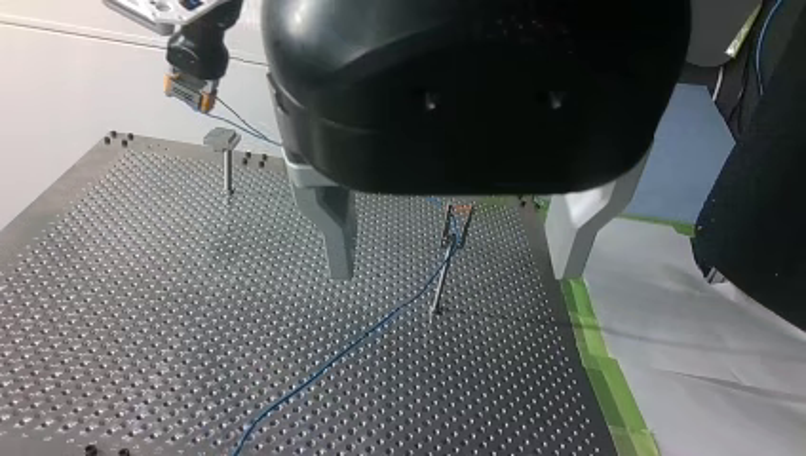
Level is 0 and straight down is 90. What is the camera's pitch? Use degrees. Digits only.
31
